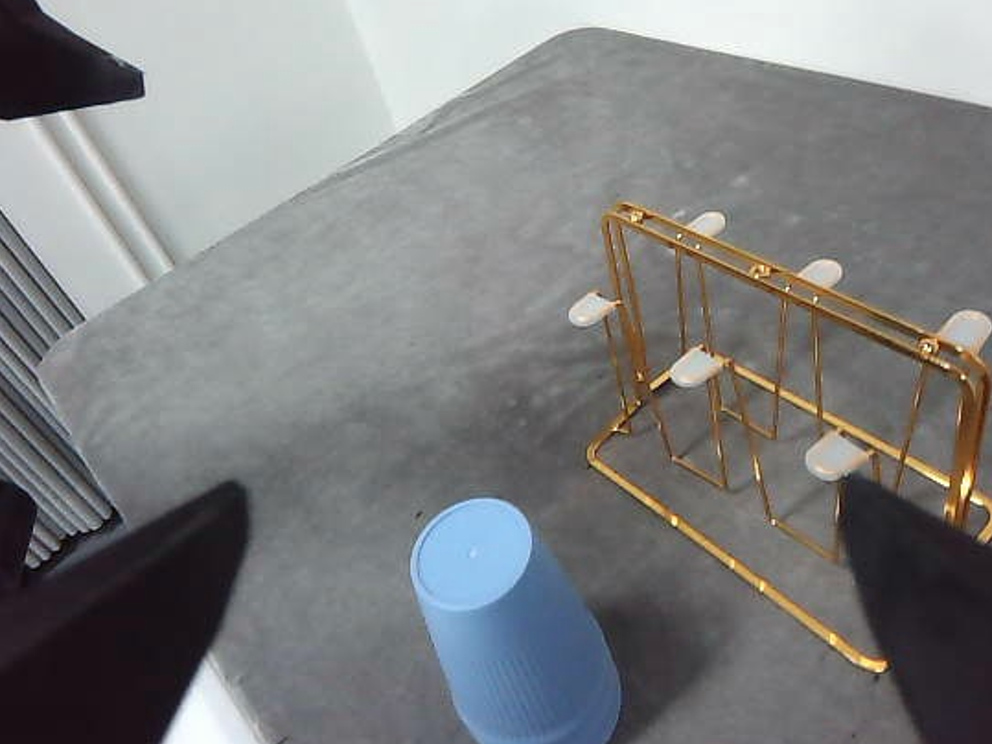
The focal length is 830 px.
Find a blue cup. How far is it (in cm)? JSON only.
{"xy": [518, 639], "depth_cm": 36.7}
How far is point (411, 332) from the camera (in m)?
0.724
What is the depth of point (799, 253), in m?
0.682
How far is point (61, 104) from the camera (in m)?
0.389
